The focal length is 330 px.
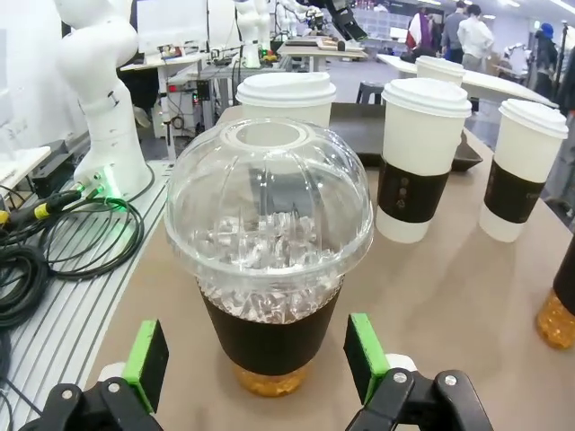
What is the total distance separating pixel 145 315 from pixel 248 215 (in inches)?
8.13

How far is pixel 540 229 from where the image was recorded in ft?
1.212

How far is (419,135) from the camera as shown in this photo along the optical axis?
26.5cm

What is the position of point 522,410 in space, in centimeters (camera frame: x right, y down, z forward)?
(18.3, 14.5, 17.5)

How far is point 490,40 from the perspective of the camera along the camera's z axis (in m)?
3.304

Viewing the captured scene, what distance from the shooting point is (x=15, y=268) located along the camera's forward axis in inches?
18.48

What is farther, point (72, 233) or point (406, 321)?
point (72, 233)

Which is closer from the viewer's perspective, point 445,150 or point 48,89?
point 445,150

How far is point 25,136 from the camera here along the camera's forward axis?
6.915 feet

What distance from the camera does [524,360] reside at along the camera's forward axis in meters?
0.212

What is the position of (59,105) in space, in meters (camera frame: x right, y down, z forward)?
(-2.246, -1.170, 2.502)

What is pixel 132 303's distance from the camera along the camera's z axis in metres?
0.272

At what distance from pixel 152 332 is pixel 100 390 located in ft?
0.112

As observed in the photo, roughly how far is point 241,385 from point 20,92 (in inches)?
121.51

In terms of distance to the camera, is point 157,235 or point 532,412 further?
point 157,235

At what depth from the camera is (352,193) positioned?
0.121 meters

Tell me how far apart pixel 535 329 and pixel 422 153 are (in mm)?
205

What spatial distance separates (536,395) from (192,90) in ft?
9.625

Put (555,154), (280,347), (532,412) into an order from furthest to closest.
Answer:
(555,154) → (532,412) → (280,347)

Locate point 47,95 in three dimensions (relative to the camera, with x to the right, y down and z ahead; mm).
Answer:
(-2251, -1204, 2283)

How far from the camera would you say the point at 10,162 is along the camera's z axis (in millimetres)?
715

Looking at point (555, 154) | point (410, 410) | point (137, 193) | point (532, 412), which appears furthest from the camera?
point (137, 193)
